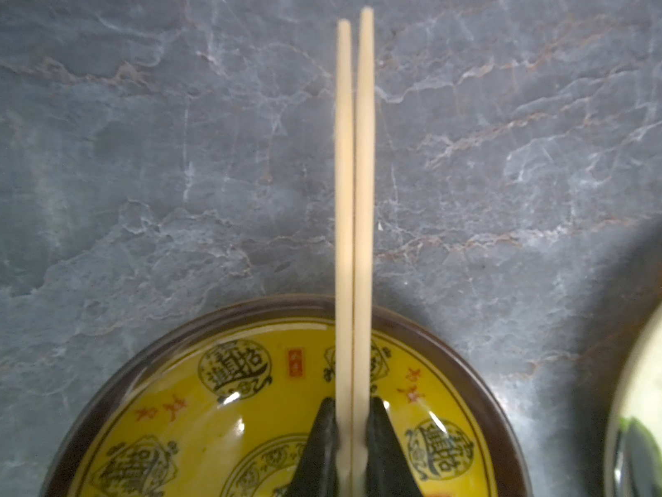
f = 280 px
**Question:** Depth of the yellow plate at 161,434 from the viewer (centimetres)? Digits only.
**Answer:** 9.3

**Question:** How far would I have to move to get from the spot at pixel 292,191 to the spot at pixel 110,466 in a straight line (centimetres)? Digits only.
**Answer:** 9.7

**Question:** Estimate the true distance between the spot at pixel 77,261 and the yellow plate at 161,434. (Unit: centimetres) Digits only.
**Answer:** 6.0

**Question:** What's the depth of the spot at pixel 298,140 in this frame (centimetres)? Digits only.
**Answer:** 9.9

**Question:** How far is the spot at pixel 77,261 from me, looking through this camera (centimetres)? Digits only.
**Answer:** 9.9

**Question:** Estimate how far from the lens the spot at pixel 563,249 is. (Unit: centimetres) Digits only.
**Answer:** 10.2

